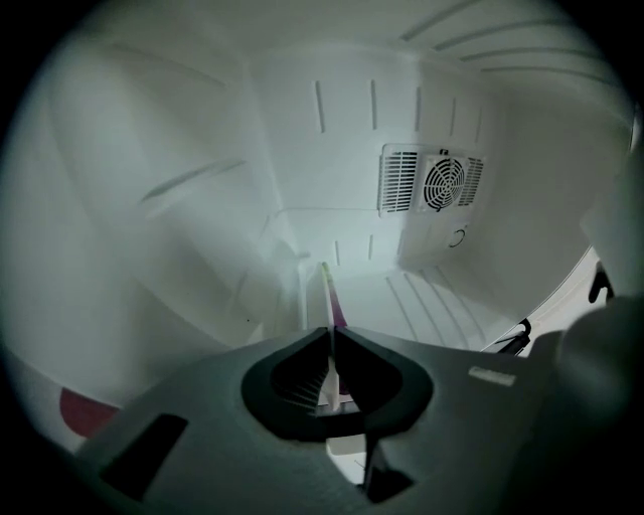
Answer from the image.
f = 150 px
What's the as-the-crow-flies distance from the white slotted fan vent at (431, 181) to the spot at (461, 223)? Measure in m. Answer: Looks like 0.135 m.
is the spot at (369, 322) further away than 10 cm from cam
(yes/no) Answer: Yes.
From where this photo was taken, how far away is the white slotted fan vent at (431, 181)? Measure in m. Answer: Depth: 0.184 m.
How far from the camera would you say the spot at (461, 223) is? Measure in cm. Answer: It's 23.9 cm away.
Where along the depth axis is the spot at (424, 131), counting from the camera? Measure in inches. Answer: About 5.5 in from the camera.
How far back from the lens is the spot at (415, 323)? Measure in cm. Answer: Somewhere near 21.3 cm.
